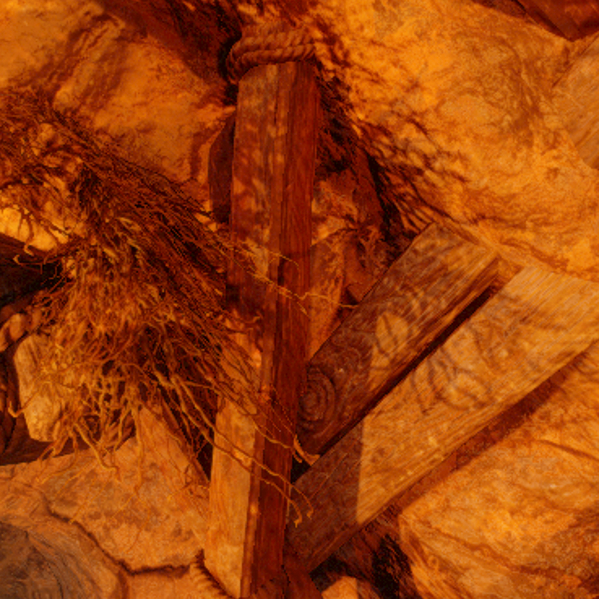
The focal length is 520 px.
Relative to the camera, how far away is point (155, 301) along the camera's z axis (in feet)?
4.30

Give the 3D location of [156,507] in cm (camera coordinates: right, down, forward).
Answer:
(-71, 104, 268)

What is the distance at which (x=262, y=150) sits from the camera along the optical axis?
4.50 ft

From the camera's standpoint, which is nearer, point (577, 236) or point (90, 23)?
point (577, 236)

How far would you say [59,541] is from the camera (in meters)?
2.94

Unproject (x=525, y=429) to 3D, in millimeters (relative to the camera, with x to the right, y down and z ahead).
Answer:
(677, 386, 1524)

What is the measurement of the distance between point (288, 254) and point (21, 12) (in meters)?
0.99

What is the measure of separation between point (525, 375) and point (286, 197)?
2.53ft

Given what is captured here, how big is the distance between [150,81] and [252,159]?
530 mm

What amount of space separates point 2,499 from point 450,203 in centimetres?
282

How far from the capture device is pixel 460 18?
4.11 ft

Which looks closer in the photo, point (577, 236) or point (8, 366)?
point (577, 236)

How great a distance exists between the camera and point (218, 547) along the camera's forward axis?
152cm

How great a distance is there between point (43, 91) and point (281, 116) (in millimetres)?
726

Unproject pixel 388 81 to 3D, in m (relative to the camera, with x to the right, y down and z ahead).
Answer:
(0.23, -0.54, 1.27)

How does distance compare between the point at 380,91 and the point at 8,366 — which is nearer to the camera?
the point at 380,91

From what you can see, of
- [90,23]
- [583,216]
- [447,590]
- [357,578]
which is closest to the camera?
[583,216]

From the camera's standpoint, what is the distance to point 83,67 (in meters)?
1.56

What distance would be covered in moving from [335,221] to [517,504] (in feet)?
3.44

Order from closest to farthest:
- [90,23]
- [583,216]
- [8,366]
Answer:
[583,216], [90,23], [8,366]

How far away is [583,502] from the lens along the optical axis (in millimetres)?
1431

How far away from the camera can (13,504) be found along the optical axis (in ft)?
9.48

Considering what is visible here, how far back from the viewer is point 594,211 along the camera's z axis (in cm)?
117
